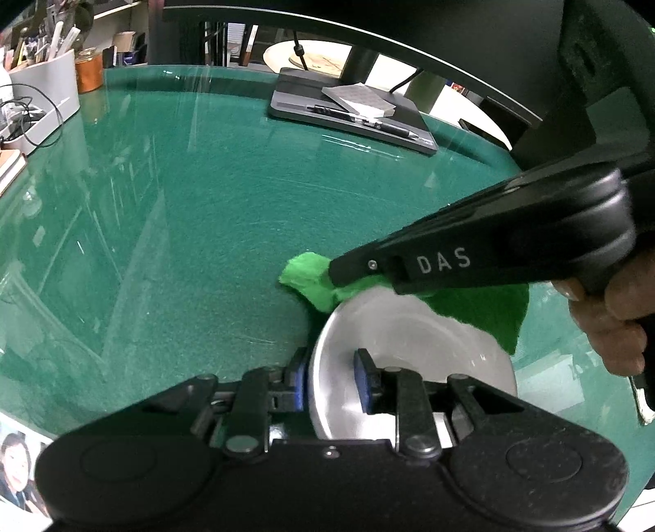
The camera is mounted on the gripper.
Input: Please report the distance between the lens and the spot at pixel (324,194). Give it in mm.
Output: 269
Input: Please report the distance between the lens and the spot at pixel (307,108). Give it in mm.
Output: 334
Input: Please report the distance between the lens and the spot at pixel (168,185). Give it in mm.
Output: 224
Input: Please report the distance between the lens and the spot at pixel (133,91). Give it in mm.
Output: 296
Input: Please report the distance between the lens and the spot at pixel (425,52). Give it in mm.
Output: 283
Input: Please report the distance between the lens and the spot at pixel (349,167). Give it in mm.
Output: 306
